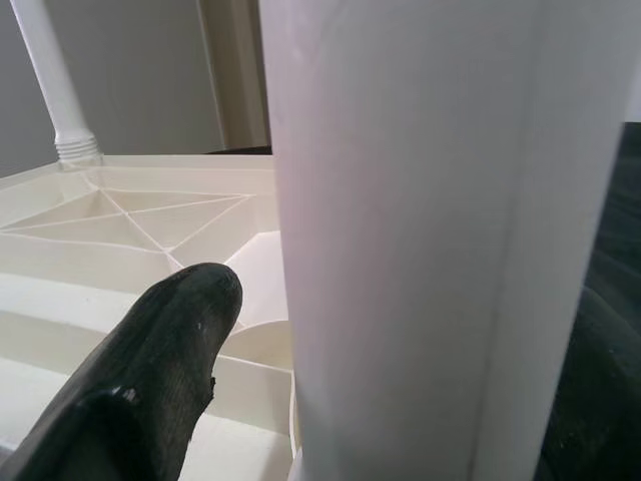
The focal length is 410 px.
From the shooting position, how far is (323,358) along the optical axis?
0.062m

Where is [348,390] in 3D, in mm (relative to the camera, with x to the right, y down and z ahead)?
(4, 23, 61)

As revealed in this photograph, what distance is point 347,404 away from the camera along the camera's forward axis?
2.45 inches

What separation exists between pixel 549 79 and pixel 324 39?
0.026 metres

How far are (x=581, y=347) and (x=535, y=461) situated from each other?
0.021 m

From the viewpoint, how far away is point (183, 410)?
0.224 feet

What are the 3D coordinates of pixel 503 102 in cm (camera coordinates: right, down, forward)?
(2.1, -1.5, 4.5)

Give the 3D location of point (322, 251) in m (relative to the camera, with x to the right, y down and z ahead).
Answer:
(0.000, 0.002, 0.057)

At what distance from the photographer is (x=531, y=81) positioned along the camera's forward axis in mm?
44

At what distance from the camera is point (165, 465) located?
64 mm

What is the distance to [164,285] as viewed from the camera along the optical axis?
8.0cm

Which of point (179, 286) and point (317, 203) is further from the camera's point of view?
point (179, 286)

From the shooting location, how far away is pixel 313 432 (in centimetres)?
7.0

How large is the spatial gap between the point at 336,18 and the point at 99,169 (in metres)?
0.437

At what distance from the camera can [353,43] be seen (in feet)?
0.152

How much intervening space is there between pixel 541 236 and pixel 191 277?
6.5 centimetres

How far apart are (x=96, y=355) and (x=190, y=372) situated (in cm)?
1.5

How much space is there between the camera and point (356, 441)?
0.208 ft
